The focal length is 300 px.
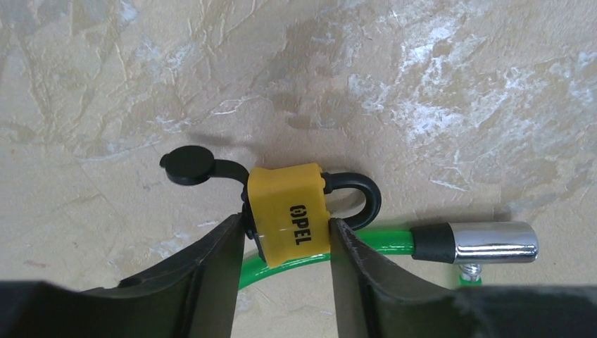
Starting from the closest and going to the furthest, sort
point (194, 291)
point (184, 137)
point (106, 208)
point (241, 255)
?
point (194, 291) → point (241, 255) → point (184, 137) → point (106, 208)

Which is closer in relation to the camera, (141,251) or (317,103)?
(317,103)

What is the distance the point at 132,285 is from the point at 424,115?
0.13 metres

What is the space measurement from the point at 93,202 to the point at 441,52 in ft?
0.66

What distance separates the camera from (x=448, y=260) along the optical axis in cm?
15.5

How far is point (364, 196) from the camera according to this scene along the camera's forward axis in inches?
6.45

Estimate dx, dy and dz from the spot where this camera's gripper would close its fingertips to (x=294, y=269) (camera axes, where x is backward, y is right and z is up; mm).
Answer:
(-39, 3, -36)

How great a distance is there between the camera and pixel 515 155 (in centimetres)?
15.1

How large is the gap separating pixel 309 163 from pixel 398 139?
0.05 meters

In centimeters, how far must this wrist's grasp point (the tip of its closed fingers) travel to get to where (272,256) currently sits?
1.8

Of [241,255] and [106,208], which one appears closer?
[241,255]

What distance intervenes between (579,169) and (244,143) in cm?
17.0

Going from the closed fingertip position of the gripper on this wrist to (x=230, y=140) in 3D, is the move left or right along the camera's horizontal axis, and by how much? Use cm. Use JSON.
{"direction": "left", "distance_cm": 2.9}

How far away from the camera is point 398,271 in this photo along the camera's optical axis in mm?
82

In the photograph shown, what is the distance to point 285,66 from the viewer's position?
0.14 m

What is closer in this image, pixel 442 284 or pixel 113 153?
pixel 113 153

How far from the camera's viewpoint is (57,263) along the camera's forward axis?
0.20 metres

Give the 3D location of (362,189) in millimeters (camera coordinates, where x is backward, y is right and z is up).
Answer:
(-150, 29, -9)

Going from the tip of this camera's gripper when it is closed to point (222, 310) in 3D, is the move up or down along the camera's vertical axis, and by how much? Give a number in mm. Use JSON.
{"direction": "down", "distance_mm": 23}

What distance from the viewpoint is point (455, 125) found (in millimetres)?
146

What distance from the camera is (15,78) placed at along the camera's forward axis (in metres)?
0.15

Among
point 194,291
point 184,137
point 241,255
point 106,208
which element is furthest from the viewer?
point 106,208

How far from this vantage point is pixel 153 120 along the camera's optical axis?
15.2cm

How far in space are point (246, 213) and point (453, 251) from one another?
10.4 cm

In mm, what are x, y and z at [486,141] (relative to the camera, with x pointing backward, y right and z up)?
(-148, 91, 15)

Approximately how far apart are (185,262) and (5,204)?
170 millimetres

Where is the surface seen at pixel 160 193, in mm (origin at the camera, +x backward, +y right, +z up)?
(-170, -81, -13)
